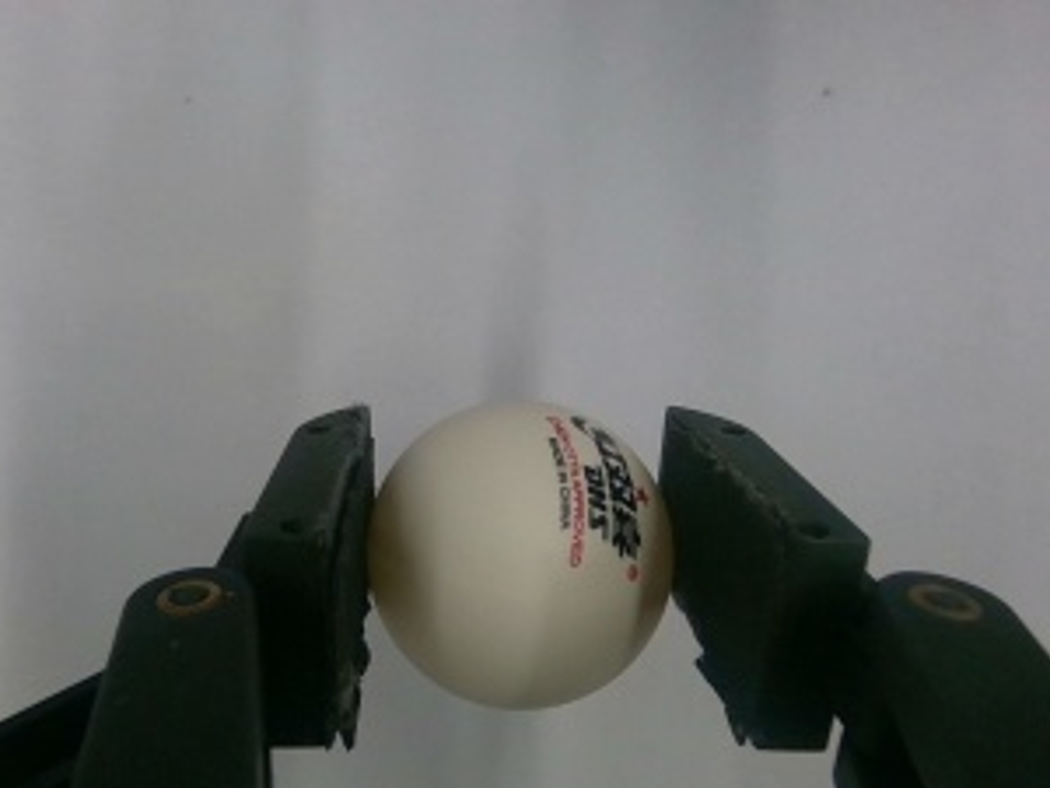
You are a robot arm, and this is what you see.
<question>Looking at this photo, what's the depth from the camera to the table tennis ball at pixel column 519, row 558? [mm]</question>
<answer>73 millimetres from the camera.</answer>
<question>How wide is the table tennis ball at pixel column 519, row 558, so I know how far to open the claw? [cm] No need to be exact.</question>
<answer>About 3 centimetres, judging by the image.</answer>
